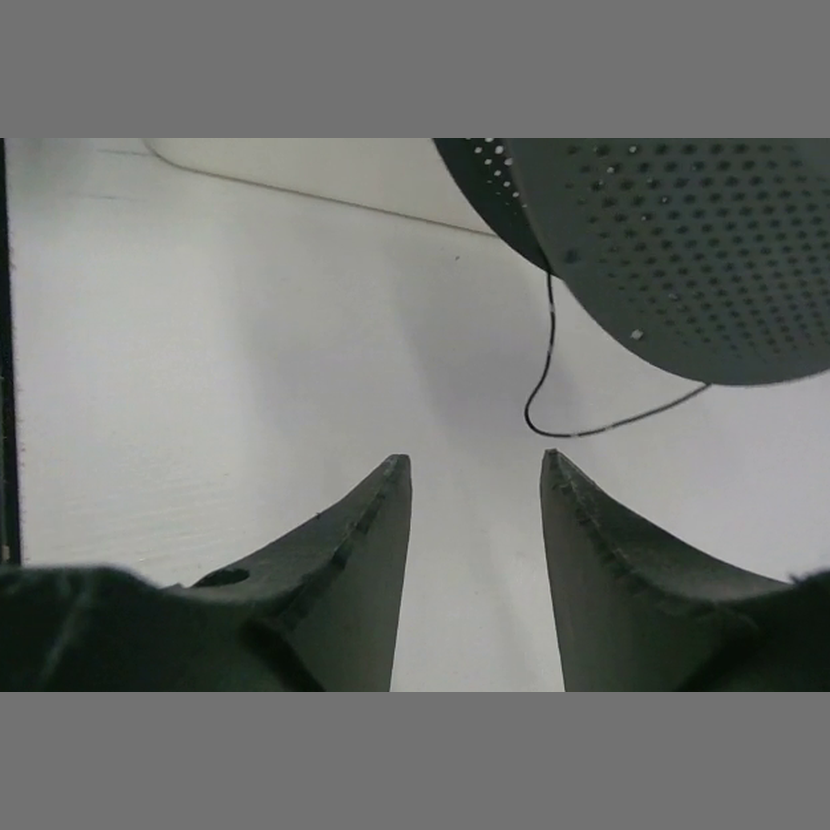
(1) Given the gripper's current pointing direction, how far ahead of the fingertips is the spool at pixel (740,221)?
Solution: Around 25 mm forward.
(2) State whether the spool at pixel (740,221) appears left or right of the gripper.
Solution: Right for the spool at pixel (740,221).
